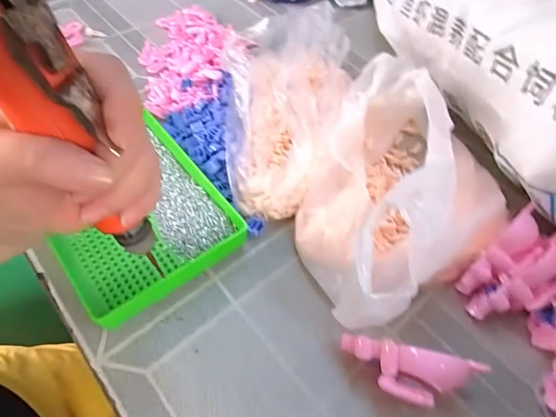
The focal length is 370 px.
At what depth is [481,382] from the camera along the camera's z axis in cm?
31.1

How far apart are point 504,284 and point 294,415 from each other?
207 mm

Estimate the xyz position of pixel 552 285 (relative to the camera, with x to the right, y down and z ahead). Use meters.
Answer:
(0.235, 0.066, 0.325)

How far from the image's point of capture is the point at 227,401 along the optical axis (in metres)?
0.294

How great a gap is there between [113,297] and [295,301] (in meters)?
0.159

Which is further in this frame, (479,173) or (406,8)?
(406,8)

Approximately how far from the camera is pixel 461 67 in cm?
39.8

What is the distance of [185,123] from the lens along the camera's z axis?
432 millimetres

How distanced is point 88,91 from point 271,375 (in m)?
0.249

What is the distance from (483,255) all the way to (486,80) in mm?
170

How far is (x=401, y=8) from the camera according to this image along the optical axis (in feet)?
1.613

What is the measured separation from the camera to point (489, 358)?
1.073 ft

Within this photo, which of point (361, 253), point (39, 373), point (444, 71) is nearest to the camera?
point (361, 253)

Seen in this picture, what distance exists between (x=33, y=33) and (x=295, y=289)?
0.897ft

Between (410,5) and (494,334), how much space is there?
15.42 inches

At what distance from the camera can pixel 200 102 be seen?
445mm

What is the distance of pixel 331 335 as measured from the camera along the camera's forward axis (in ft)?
1.058

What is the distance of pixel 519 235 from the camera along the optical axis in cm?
34.2

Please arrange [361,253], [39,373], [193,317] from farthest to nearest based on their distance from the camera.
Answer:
1. [39,373]
2. [193,317]
3. [361,253]

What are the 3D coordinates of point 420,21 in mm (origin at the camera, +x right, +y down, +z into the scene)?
(172, -226, 455)

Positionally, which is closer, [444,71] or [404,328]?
[404,328]

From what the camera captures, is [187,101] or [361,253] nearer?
[361,253]

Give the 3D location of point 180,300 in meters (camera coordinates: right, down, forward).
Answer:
(-0.088, 0.083, 0.334)
